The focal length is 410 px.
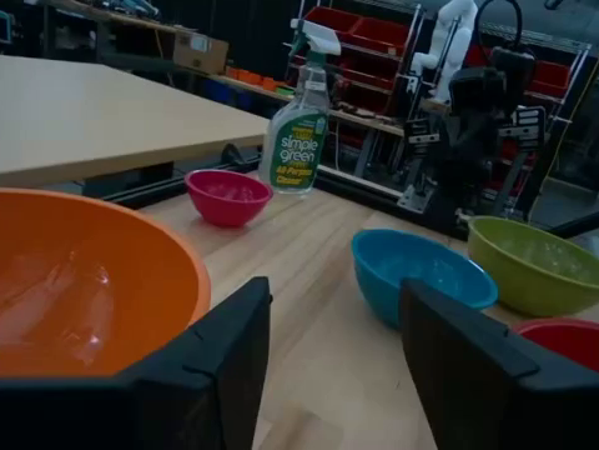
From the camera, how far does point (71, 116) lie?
72.0 cm

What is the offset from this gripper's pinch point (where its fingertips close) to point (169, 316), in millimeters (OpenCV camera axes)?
(-90, 35, 133)

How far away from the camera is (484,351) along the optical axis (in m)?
0.066

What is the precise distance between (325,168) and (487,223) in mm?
407

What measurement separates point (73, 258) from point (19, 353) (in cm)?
7.0

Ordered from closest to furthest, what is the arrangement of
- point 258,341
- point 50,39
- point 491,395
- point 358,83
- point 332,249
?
point 491,395
point 258,341
point 332,249
point 50,39
point 358,83

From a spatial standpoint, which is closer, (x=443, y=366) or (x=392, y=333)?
(x=443, y=366)

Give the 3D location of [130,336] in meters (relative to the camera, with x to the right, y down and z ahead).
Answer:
(-0.111, 0.073, 0.265)

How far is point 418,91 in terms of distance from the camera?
2.954m

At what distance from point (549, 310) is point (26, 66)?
1.257 meters

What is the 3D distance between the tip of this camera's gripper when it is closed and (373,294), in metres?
0.299

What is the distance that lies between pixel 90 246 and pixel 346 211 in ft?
1.633

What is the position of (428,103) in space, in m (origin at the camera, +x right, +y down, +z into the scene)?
(0.924, -0.871, 2.876)

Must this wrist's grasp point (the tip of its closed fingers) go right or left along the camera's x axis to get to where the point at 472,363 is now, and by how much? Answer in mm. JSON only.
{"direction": "right", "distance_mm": 18}

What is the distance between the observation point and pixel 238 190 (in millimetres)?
594

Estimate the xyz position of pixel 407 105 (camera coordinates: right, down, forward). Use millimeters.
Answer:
(880, -971, 3280)

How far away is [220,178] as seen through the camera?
0.594 meters

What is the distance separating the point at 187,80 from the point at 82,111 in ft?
10.986

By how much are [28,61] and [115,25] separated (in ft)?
10.768

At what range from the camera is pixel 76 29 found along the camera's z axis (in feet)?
12.700

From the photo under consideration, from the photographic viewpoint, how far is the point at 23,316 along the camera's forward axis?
0.280 meters

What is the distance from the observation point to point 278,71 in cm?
492.6

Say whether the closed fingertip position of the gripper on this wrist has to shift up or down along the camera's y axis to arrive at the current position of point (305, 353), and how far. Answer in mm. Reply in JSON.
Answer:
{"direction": "down", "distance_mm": 93}

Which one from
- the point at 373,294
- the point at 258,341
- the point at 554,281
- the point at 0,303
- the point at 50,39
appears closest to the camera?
the point at 258,341

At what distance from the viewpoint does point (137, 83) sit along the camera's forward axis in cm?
121.7

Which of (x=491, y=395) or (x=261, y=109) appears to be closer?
(x=491, y=395)
